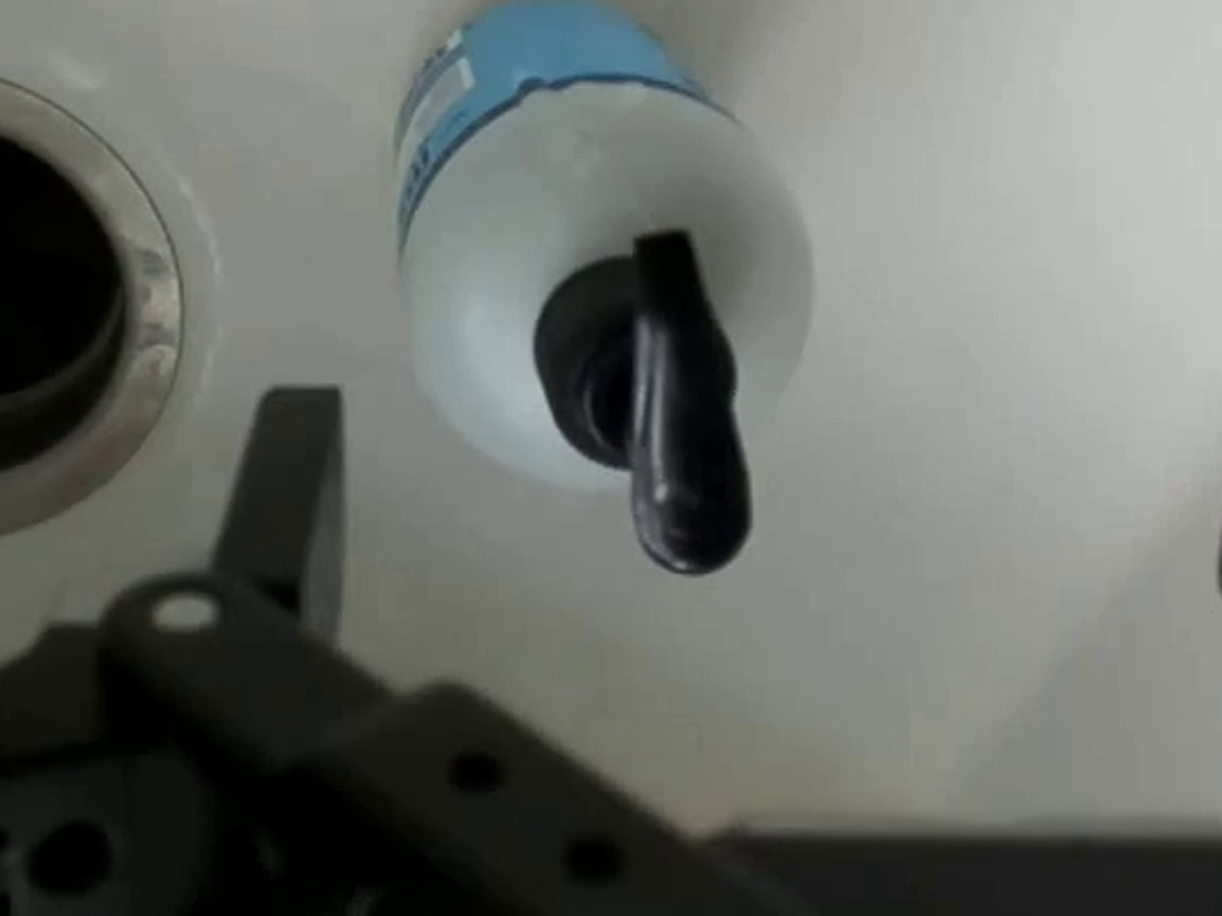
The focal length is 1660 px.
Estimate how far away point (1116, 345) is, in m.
0.391
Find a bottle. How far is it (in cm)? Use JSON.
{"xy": [576, 325], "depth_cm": 22.5}
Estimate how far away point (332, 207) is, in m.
0.370
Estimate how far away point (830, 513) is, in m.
0.401
